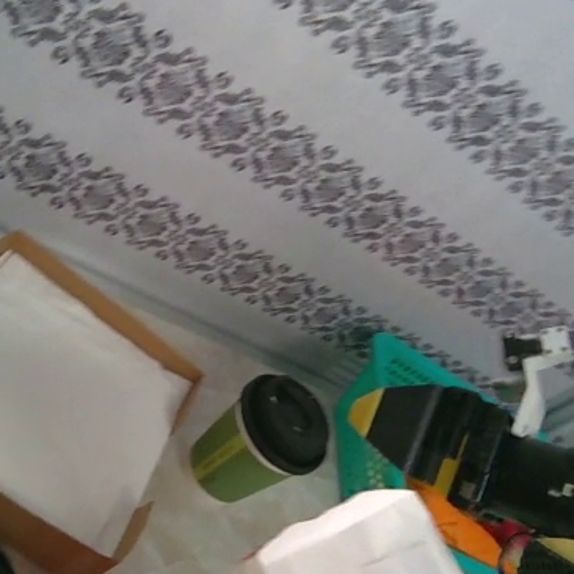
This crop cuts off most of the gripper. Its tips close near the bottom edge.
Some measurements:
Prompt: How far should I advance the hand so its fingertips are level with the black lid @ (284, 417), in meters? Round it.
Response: Looking down the gripper's axis, the fingertips are behind the black lid @ (284, 417) by 0.35 m.

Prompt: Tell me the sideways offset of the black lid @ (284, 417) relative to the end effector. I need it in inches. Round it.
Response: The lateral move that lines the hand up with the black lid @ (284, 417) is 2 in to the right.

